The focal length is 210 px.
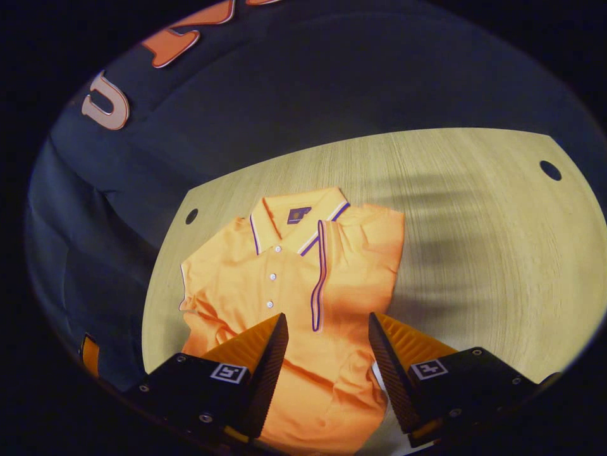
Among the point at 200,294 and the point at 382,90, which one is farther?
the point at 200,294

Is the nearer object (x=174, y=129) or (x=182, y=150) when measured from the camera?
(x=174, y=129)

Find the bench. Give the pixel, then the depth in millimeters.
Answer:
(484, 253), 162 millimeters

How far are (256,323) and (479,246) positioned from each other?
1.010ft

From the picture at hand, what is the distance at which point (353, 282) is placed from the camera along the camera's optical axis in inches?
8.26

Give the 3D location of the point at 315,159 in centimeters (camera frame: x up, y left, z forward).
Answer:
(15.6, -2.1, 38.6)

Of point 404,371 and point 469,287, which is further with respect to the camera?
point 469,287

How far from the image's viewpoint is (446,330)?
5.69 inches

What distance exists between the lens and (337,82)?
239 mm

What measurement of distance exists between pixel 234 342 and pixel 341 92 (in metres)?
0.380

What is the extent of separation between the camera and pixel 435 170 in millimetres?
248

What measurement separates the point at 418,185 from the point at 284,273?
0.234 meters

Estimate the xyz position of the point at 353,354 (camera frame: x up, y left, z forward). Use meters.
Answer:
(-0.148, -0.049, 0.168)

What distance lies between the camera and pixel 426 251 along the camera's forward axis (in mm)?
202

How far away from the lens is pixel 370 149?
33.1 centimetres

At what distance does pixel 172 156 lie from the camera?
17.52 inches

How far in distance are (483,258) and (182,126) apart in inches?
23.25

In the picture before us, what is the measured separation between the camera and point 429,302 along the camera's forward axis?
0.171 metres
